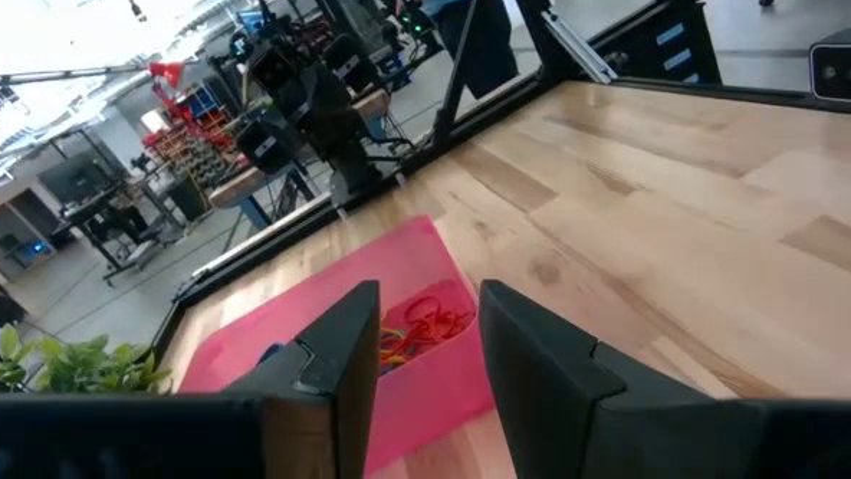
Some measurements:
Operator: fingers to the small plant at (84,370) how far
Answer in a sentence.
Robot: Measured at the fingertips, my distance to the small plant at (84,370) is 37.3 centimetres.
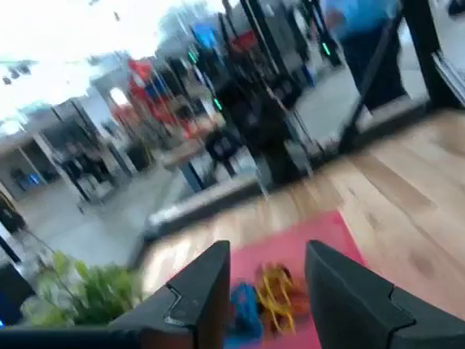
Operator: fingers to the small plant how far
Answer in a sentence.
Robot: Measured at the fingertips, my distance to the small plant is 38.2 centimetres.
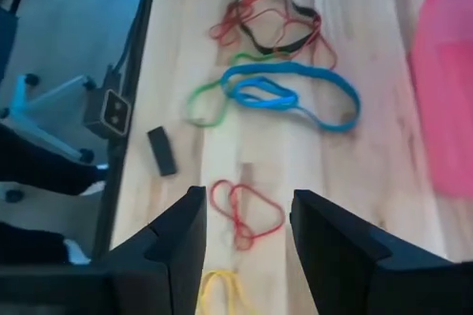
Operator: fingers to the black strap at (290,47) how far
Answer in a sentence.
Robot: Measured at the fingertips, my distance to the black strap at (290,47) is 28.6 centimetres.
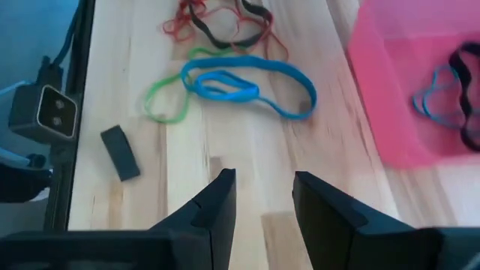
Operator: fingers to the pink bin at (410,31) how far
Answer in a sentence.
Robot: Measured at the fingertips, my distance to the pink bin is 32.1 centimetres.
